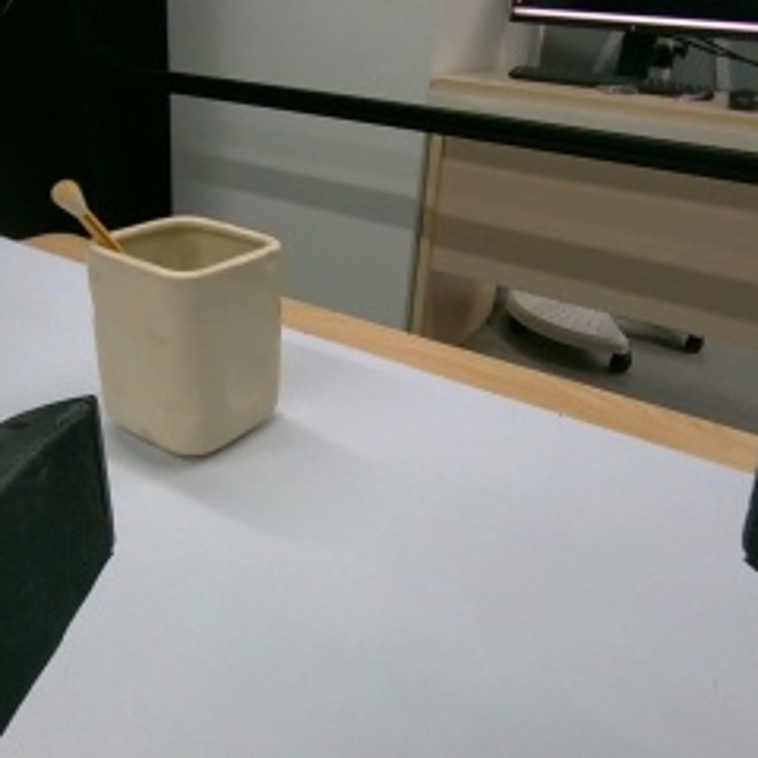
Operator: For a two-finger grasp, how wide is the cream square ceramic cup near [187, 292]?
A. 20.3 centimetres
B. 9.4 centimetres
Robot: B
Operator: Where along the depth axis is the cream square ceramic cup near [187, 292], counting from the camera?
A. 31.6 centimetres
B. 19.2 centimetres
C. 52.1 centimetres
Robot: A
